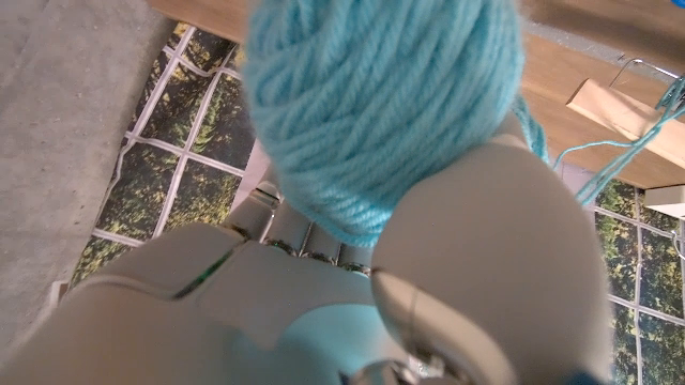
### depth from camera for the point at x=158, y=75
21 in.

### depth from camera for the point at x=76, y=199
20 in.

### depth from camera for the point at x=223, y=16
20 in.

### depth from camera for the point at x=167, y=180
20 in.

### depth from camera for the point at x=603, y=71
15 in.

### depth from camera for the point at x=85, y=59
18 in.

